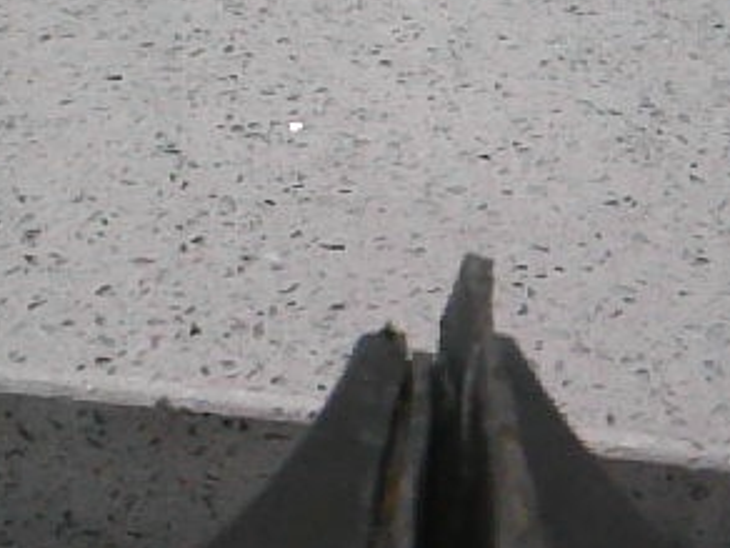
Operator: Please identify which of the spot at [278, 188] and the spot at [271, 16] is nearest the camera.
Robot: spot at [278, 188]
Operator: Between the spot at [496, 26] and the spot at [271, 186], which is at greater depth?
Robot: spot at [496, 26]
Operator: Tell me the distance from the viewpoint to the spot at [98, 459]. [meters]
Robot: 0.182
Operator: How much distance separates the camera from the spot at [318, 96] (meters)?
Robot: 0.237
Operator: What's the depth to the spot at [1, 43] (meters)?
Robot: 0.248
